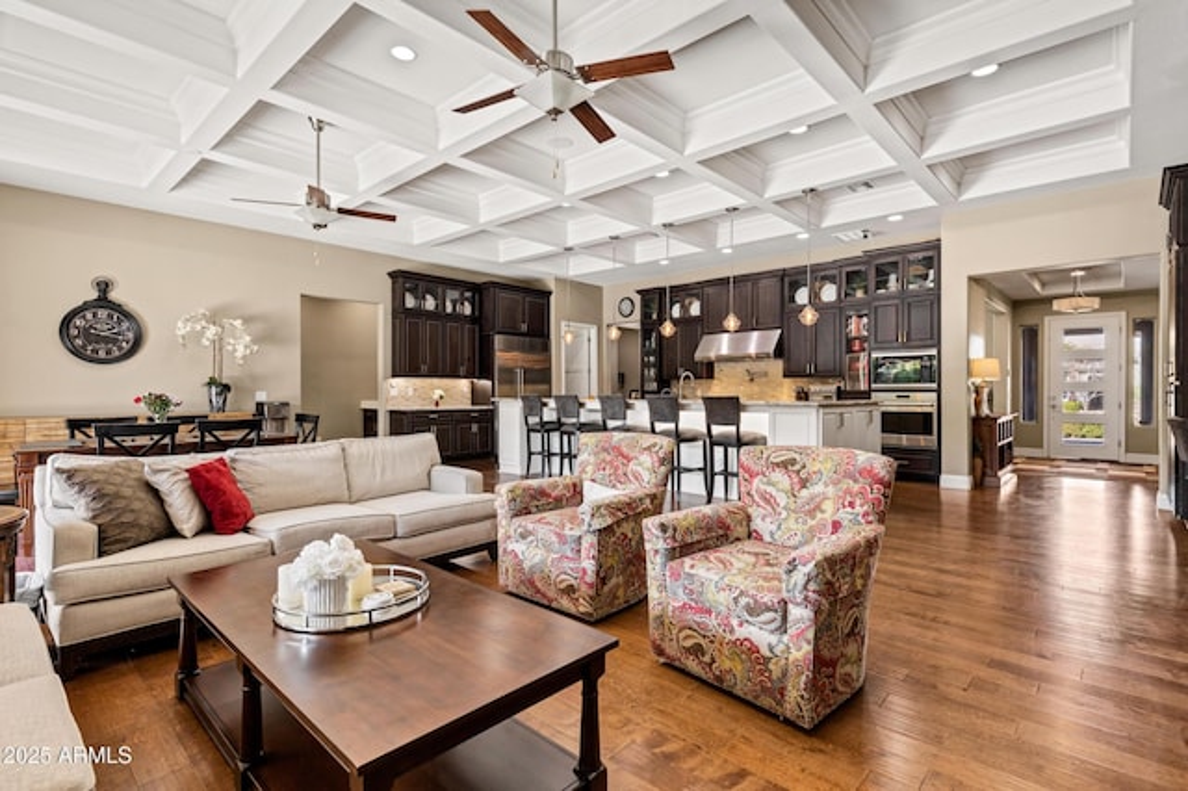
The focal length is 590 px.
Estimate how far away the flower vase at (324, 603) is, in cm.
177.5
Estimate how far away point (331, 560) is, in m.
1.79
